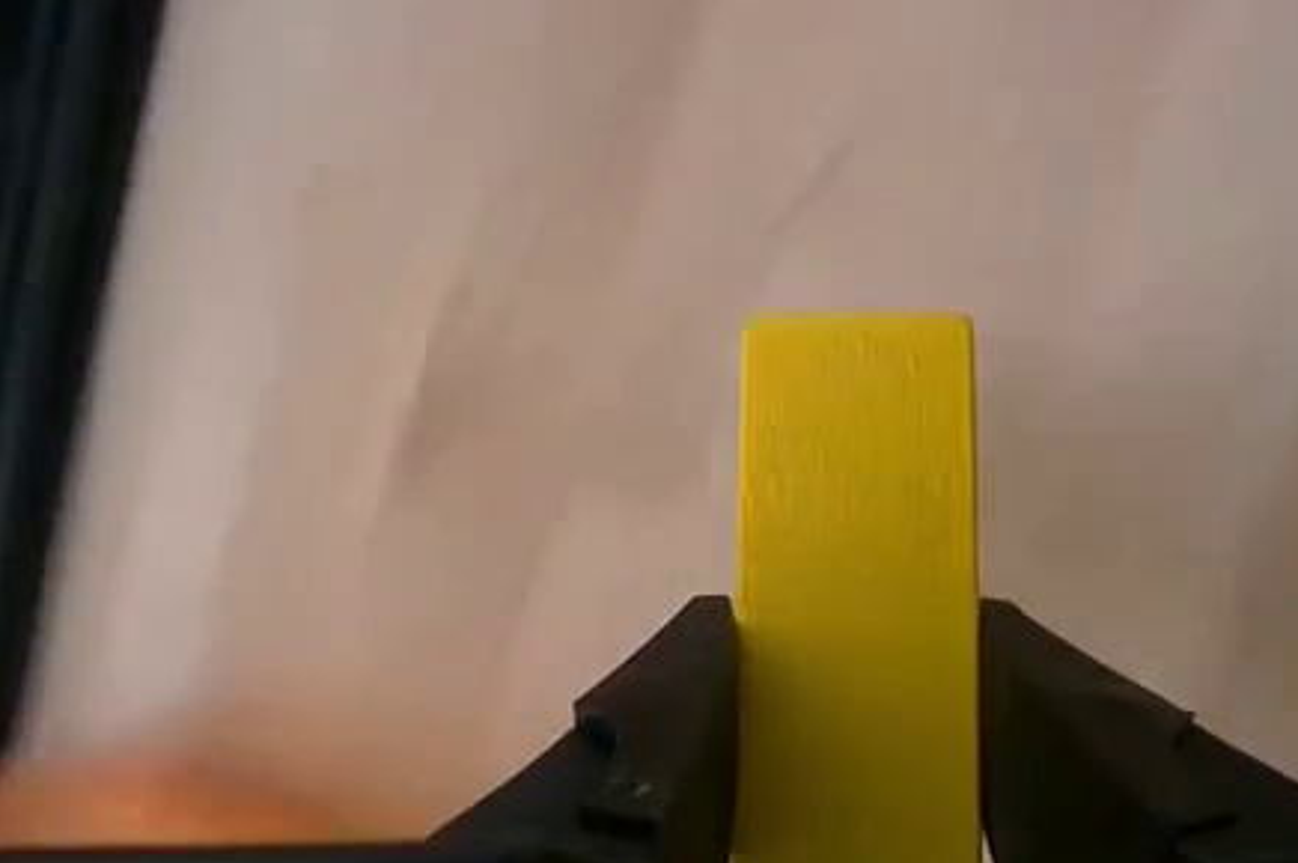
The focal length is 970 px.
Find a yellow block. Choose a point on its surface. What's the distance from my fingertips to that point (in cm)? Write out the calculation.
Where the fingertips would meet: pixel (856, 662), depth ≈ 11.0 cm
Yellow block: pixel (855, 602), depth ≈ 9.1 cm
Forward = object depth - fingertip depth = 9.1 - 11.0 = -1.9 cm
Right of the fingertips ≈ -0.2 cm
Down from the fingertips ≈ -0.9 cm
Total distance = √(forward² + right² + down²) = √((-1.9)² + (-0.2)² + (-0.9)²) = 2.1 cm
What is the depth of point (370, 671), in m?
0.25
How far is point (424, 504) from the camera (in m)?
0.24
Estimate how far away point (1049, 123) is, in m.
0.19
